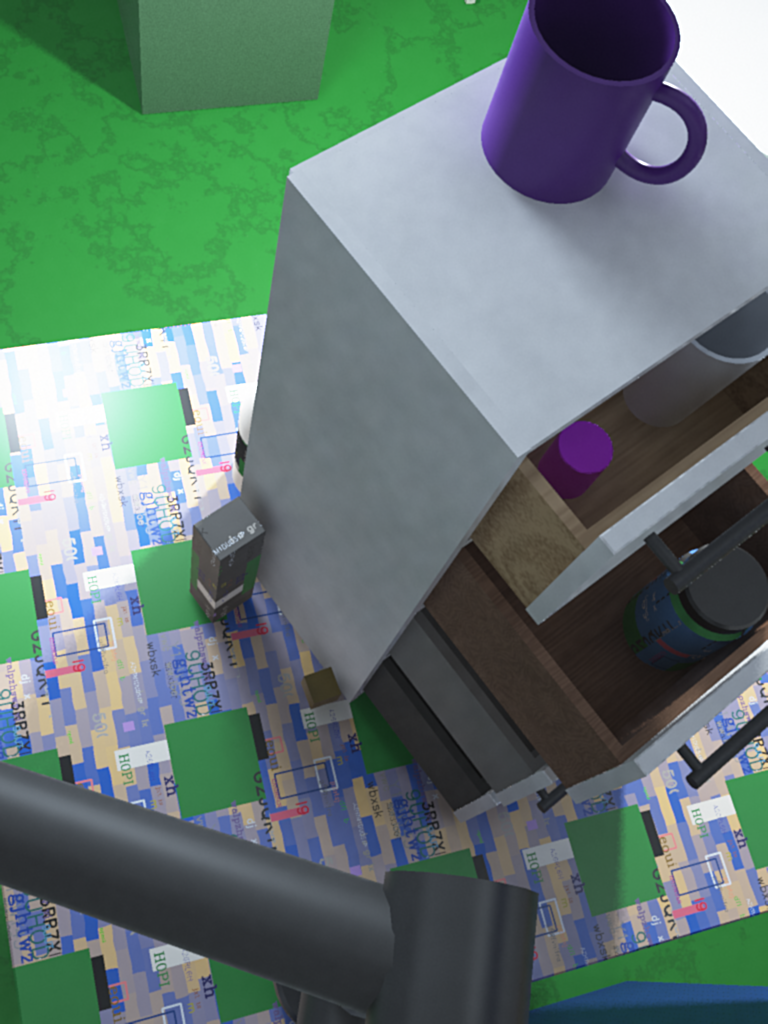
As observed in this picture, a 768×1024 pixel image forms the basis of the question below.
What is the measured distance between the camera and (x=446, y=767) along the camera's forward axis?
39.58 inches

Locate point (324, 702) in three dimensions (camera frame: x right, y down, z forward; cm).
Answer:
(-5.6, 18.0, 107.6)

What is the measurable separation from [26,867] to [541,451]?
39.3 cm

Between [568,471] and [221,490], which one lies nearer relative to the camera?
[568,471]

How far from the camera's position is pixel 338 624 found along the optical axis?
978mm

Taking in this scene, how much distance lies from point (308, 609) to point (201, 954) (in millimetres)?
442

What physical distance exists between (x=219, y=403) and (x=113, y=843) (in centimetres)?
63.6

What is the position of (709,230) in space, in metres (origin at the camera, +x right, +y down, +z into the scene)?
(0.182, -0.158, 0.636)

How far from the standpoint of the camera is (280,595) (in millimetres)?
1085

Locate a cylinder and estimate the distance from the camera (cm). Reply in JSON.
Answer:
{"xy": [576, 459], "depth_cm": 68.0}

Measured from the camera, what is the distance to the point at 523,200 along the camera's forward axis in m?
0.62

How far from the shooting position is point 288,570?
1.01m

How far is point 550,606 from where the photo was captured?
0.66 meters

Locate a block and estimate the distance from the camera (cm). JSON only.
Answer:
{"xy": [320, 688], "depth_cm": 106.5}

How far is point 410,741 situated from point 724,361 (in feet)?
1.75

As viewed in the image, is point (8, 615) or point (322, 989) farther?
point (8, 615)

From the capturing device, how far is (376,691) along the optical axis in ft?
3.46

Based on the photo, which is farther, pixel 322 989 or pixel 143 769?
pixel 143 769

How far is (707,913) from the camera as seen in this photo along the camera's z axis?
107.8 centimetres
